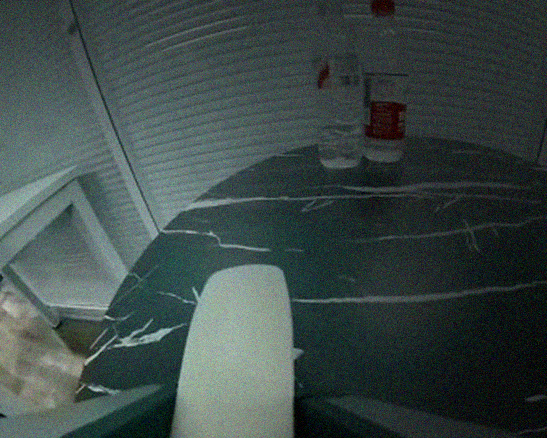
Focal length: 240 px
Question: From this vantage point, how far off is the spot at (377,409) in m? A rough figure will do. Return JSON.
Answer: {"estimate_m": 0.06}

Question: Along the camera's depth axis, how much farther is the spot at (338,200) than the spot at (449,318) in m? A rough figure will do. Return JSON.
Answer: {"estimate_m": 0.14}

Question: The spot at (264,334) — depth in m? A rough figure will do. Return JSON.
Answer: {"estimate_m": 0.10}

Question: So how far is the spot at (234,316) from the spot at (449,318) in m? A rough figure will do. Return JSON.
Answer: {"estimate_m": 0.14}

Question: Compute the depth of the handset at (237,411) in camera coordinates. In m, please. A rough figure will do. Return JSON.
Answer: {"estimate_m": 0.07}

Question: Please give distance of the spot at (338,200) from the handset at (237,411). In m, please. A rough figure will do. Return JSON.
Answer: {"estimate_m": 0.24}

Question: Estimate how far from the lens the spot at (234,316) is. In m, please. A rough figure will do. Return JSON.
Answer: {"estimate_m": 0.10}

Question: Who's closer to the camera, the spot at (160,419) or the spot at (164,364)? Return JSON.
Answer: {"estimate": "spot at (160,419)"}

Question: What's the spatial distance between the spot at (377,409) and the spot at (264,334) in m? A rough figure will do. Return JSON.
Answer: {"estimate_m": 0.05}

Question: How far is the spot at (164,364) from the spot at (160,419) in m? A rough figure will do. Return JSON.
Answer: {"estimate_m": 0.06}

